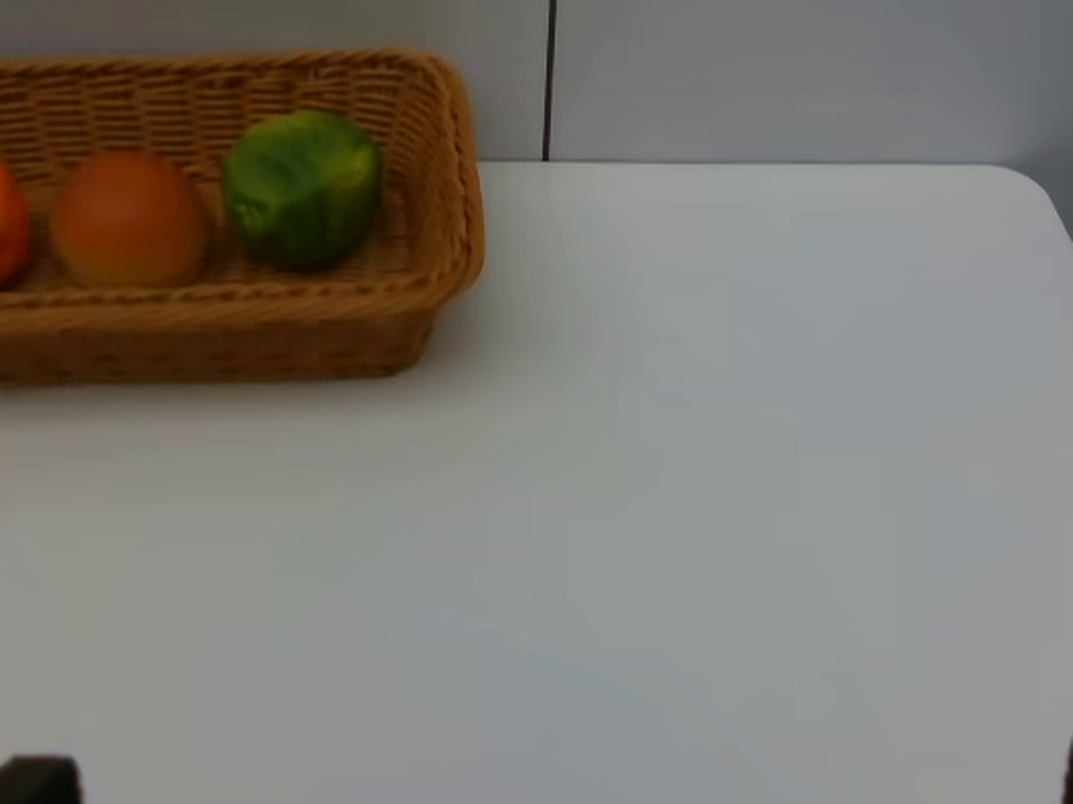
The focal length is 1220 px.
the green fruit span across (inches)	2.6
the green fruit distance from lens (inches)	20.3
